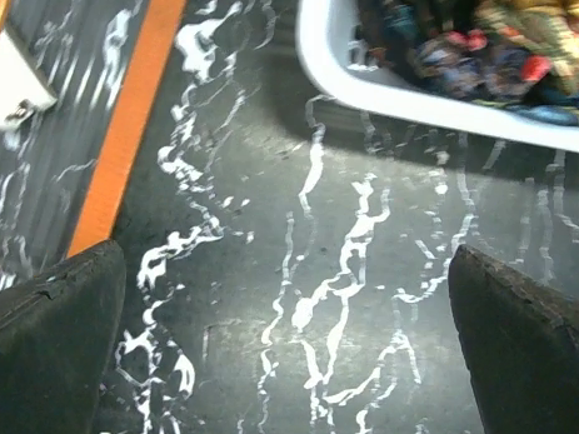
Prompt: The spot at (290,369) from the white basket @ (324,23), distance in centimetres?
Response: Going straight from the spot at (290,369) to the white basket @ (324,23) covers 23.1 centimeters.

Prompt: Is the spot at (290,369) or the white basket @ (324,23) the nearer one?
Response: In the depth comparison of the spot at (290,369) and the white basket @ (324,23), the closer one is the white basket @ (324,23).

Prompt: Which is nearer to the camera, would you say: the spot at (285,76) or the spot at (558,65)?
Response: The nearer to the camera, of the spot at (285,76) and the spot at (558,65), is the spot at (558,65).

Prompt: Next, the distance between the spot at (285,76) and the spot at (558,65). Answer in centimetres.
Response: The distance from the spot at (285,76) to the spot at (558,65) is 16.8 centimeters.

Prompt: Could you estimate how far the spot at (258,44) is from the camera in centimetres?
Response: The distance from the camera to the spot at (258,44) is 36.1 centimeters.

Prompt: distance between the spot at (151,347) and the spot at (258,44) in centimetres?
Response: Measured in 3D, the distance from the spot at (151,347) to the spot at (258,44) is 21.5 centimeters.

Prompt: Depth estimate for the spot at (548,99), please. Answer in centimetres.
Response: In camera coordinates, the spot at (548,99) has a depth of 30.9 centimeters.

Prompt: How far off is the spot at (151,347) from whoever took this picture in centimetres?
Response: The picture puts the spot at (151,347) at a depth of 36.3 centimeters.

